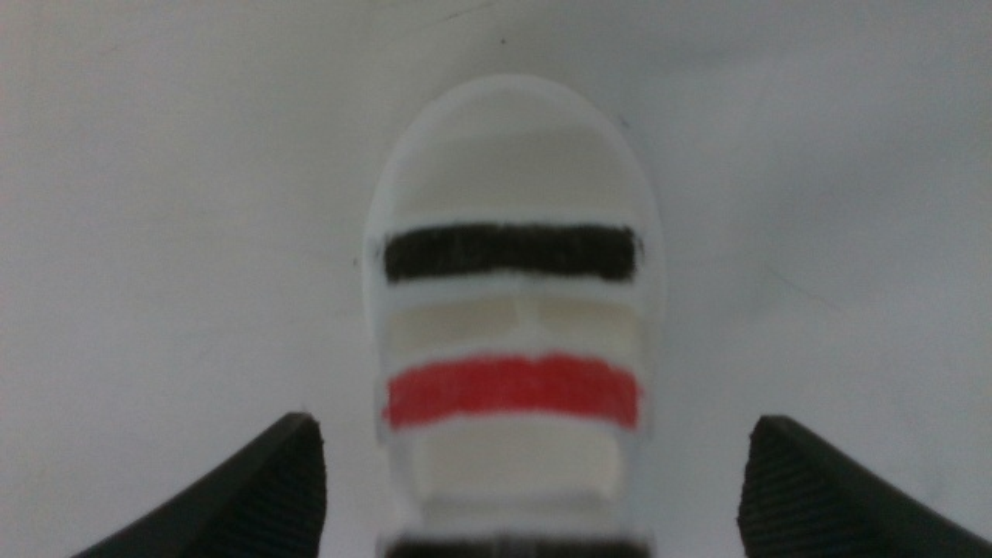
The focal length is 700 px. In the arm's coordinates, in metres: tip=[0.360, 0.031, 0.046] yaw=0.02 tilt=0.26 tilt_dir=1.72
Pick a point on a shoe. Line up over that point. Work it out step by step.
Shoe: at (512, 341)
Spot straight below the gripper: (529, 471)
Offset right in the image ≈ -0.004 m
Offset up in the image ≈ 0.024 m
Image right, in the arm's axes = (cos(yaw), sin(yaw)) = (cos(0.02), sin(0.02)) = (1.000, 0.020)
Image up, in the arm's axes = (-sin(yaw), cos(yaw)) = (-0.020, 1.000)
Move = offset right × image right + offset up × image up = -0.004 × (1.000, 0.020) + 0.024 × (-0.020, 1.000) = (-0.004, 0.024) m
Goal = tip + move = (0.360, 0.031) + (-0.004, 0.024) = (0.356, 0.055) m
Distance to move = √((-0.004)² + 0.024²) = 0.024 m
Lined up to begin with (within 0.02 m)? 0.024 ≥ 0.02, so no
